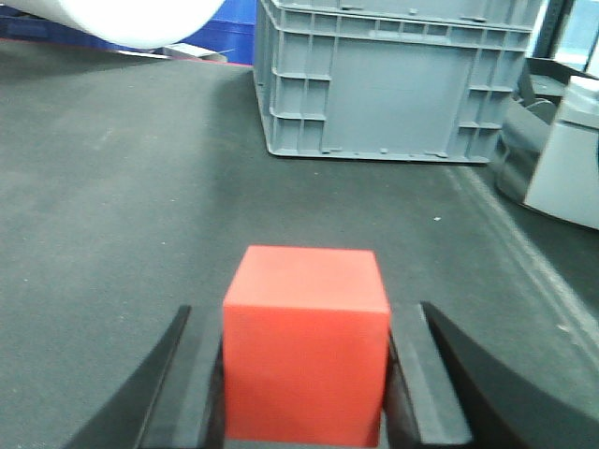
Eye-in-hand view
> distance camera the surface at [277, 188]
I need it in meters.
0.665 meters
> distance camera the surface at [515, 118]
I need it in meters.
1.064 meters
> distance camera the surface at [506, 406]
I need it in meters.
0.069 meters
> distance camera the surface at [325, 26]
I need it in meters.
0.660 meters
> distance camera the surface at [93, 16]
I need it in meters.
0.989 meters
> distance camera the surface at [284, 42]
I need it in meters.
0.669 meters
